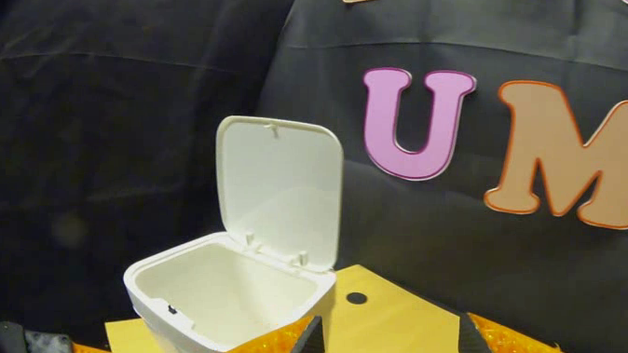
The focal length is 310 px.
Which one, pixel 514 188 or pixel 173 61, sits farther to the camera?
pixel 173 61

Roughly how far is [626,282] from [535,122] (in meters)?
0.420

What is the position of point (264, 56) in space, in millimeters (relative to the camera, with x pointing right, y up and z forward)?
(-203, 496, 1035)

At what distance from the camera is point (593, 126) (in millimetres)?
387

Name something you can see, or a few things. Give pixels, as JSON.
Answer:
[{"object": "open white plastic bin", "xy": [220, 305]}]

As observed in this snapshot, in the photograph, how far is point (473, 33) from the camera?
1.846 ft

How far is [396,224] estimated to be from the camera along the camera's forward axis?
72.7 centimetres

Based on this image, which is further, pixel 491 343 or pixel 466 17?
pixel 466 17

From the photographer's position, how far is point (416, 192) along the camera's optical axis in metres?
0.685

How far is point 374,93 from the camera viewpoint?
0.738 m

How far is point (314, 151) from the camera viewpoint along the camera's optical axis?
0.966 feet

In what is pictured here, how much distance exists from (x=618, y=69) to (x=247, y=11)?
3.521 ft

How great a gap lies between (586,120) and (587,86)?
85 millimetres

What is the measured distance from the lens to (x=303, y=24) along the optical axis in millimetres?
961

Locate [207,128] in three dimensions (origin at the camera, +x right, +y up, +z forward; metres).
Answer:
(-0.378, 0.197, 1.014)

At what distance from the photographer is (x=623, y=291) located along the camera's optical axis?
0.313 metres

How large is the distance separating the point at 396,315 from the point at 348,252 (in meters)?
0.291

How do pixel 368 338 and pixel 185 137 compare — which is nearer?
pixel 368 338
